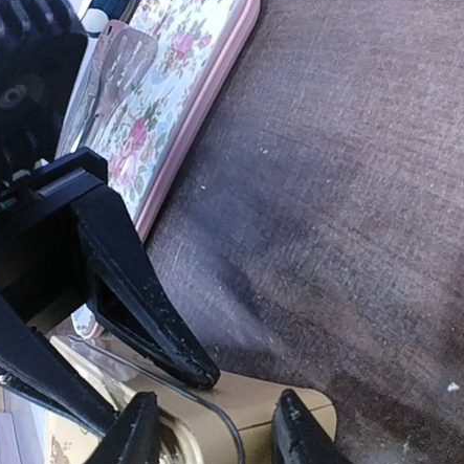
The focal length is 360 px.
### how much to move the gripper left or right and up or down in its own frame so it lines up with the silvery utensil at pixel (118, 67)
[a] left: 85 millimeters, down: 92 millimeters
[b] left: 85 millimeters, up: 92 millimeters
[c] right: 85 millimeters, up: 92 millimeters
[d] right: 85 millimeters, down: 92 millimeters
[b] left: 85 millimeters, up: 92 millimeters

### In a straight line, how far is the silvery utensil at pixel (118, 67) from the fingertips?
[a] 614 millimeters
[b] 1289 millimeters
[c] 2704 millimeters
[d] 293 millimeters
[d] 293 millimeters

